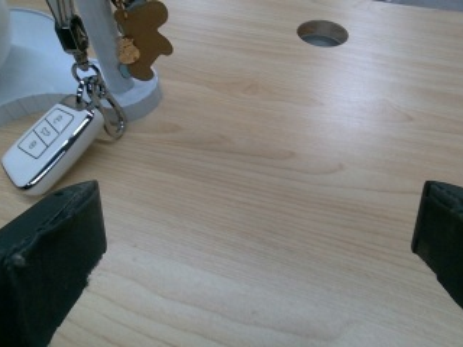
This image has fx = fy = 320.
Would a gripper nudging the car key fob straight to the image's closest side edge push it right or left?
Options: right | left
left
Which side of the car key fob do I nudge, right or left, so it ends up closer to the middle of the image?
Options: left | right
left
